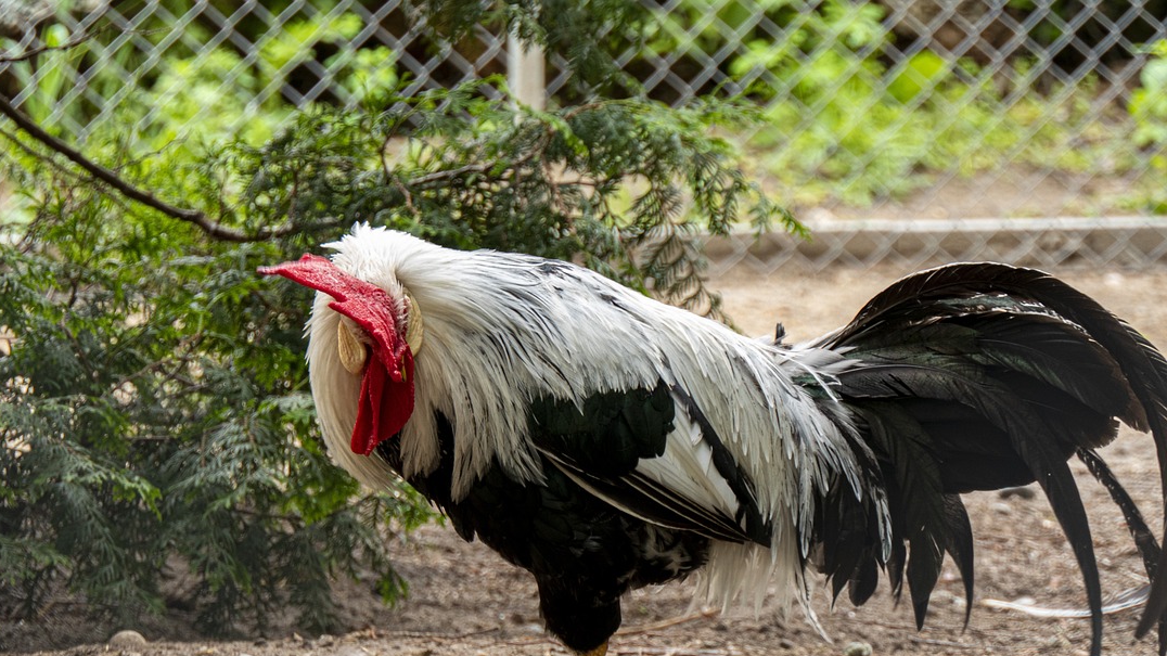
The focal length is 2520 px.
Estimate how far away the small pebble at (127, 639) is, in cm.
846.9
